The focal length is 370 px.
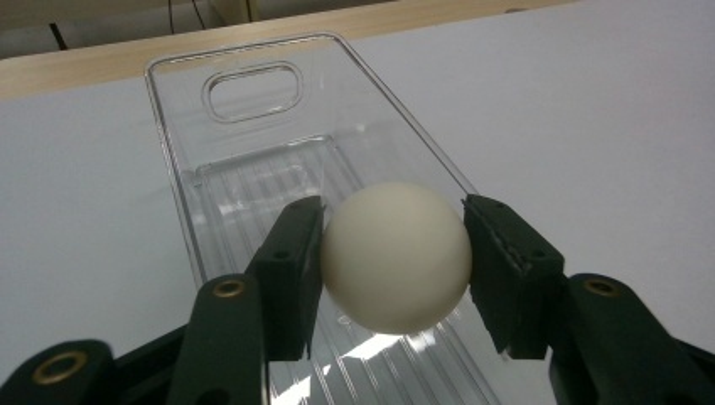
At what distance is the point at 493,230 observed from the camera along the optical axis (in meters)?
0.08

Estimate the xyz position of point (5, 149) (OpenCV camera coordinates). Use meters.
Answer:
(-0.221, -0.034, 0.229)

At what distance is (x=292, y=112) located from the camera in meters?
0.23

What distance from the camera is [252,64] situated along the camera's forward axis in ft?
0.64

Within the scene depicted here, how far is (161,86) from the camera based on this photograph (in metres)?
0.18

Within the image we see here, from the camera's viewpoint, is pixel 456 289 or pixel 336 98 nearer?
pixel 456 289

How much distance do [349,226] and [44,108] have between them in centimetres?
27.9

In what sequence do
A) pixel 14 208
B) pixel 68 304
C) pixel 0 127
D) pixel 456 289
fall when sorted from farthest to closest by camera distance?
pixel 0 127 → pixel 14 208 → pixel 68 304 → pixel 456 289

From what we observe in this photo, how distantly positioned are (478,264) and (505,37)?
350mm

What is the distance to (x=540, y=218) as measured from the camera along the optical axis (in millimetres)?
227

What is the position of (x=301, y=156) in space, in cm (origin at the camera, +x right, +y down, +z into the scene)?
(-3.7, -3.1, 24.2)

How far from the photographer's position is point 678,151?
278mm

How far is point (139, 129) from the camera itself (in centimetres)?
24.8

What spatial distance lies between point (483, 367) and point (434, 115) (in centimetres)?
18.1

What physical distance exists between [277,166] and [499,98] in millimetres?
192

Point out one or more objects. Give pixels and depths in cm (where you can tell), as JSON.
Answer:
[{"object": "cream-white ball", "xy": [397, 255], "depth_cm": 8.6}, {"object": "clear plastic bin", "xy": [253, 127]}]

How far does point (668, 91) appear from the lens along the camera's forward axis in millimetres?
329
